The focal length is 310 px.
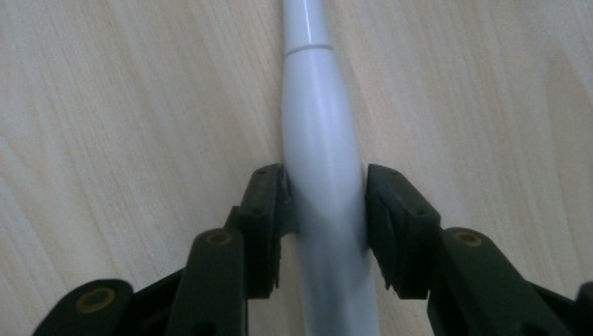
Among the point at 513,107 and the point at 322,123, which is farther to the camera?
the point at 513,107

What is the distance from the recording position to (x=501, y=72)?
0.119 metres

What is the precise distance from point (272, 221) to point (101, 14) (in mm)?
103

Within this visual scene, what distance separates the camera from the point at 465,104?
0.119 metres

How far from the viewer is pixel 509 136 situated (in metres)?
0.121

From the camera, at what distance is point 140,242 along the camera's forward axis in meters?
0.118

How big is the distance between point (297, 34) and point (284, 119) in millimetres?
25

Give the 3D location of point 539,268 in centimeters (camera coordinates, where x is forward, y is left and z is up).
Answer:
(12.6, -10.2, -4.2)

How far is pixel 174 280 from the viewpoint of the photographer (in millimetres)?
66

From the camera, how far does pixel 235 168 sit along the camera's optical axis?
117mm

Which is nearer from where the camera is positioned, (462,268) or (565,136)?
(462,268)

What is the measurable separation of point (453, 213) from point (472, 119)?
0.038 m

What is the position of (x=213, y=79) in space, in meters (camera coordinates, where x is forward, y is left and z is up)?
(0.114, 0.031, 0.033)

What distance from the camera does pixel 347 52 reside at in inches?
4.55

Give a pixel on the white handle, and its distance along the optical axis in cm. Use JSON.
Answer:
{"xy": [322, 189], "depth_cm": 8.5}

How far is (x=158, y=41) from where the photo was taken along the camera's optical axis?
0.369ft

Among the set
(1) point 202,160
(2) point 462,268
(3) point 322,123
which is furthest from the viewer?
(1) point 202,160

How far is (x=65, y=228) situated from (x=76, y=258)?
0.040ft
